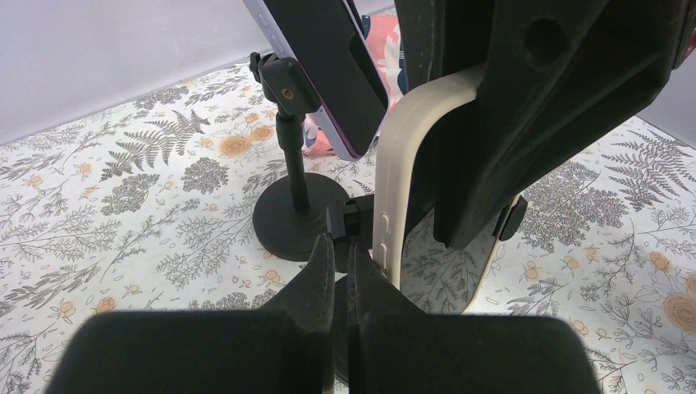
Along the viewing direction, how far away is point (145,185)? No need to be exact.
About 0.43 m.
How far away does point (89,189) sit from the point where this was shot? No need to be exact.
About 0.43 m.
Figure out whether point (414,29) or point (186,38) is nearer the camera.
Point (414,29).
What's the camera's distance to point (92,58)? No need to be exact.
About 0.49 m.
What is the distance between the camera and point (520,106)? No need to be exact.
About 0.08 m.
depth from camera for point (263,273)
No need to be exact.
About 0.37 m.
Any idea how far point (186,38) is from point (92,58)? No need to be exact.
About 0.13 m.
